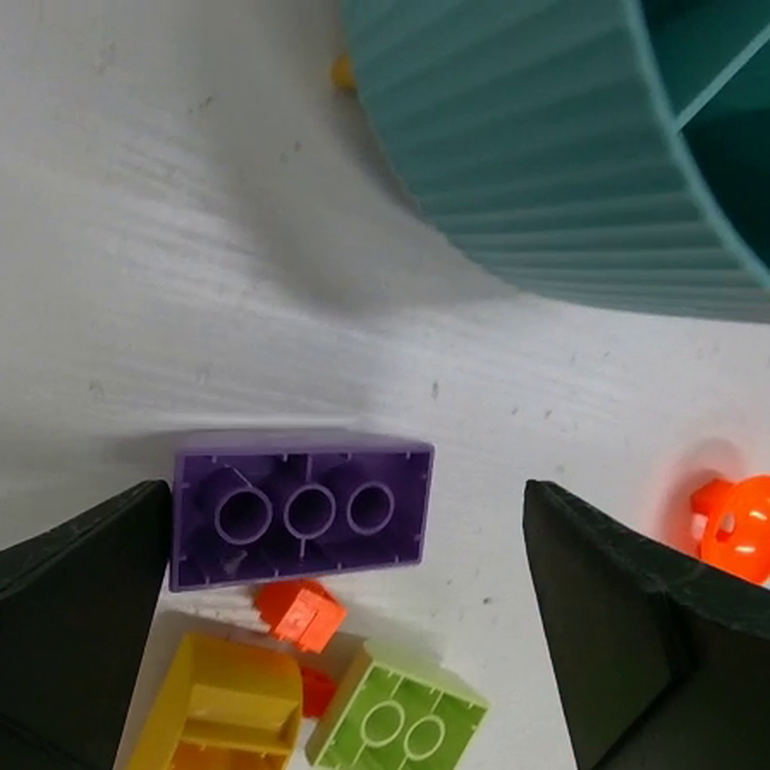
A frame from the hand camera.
The arm must reach the yellow brick at <207, 739>, starting from the lime brick at <399, 722>; which direction across the image is that, right or left? left
Imagine arms parked at each side of the frame. Which arm, left or right, would need to stretch more to reach the teal dish at <623, 155>? left
Scanning this photo from bottom to top, which do you reach first, the lime brick at <399, 722> or the purple brick at <301, 511>? the lime brick
Compared with the spot now at the image centre, does the teal dish at <623, 155> slip out of the picture earlier or later when the camera turns right? later
Suppose the image is rotated 180 degrees. Which of the yellow brick at <207, 739> or the purple brick at <301, 511> would end up nearer the top edge? the yellow brick
Which way, left or right in the camera view, would the lime brick at <399, 722> need to slide to close the horizontal gap with the yellow brick at <207, 739>? left
